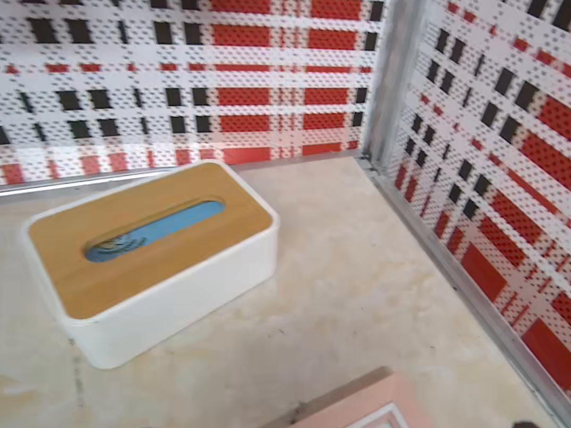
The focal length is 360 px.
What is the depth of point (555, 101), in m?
0.343
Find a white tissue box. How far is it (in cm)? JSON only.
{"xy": [153, 260], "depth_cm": 29.2}
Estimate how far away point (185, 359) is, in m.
0.306
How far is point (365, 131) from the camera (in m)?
0.589
